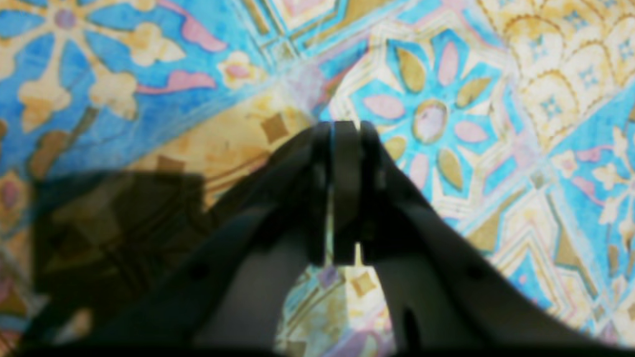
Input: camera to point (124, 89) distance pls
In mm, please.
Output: 104
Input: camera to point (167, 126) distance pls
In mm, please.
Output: 107
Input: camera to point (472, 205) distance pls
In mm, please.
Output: 137
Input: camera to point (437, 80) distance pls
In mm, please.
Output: 129
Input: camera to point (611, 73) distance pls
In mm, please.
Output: 153
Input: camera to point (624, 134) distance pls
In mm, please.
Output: 157
